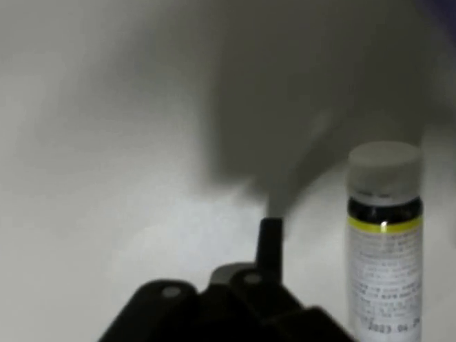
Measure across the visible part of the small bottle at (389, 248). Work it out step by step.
True size ≈ 2.3 cm
Opposite edges: (348, 248), (421, 248)
Size in the image = 421 - 348 = 73 px
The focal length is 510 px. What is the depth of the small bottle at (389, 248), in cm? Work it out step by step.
Distance from the camera = focal length × true size / size in the image = 510 × 2.3 / 73 = 16.1 cm
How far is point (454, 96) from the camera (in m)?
0.162
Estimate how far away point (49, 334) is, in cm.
18.9
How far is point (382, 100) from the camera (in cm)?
16.1
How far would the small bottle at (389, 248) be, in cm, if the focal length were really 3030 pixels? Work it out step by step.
Distance from the camera = focal length × true size / size in the image = 3030 × 2.3 / 73 = 95.5 cm
